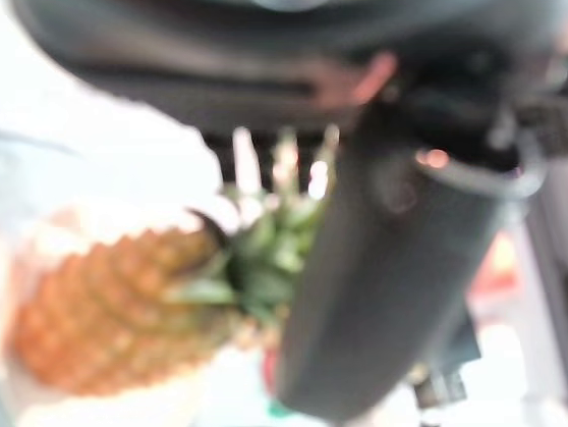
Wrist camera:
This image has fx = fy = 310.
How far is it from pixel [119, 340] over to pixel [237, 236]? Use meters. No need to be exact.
0.07 meters
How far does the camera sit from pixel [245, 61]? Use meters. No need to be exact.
0.06 meters
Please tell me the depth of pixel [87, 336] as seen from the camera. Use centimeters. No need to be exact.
14 centimeters
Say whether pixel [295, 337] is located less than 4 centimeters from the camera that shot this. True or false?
false
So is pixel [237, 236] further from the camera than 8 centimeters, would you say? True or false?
true
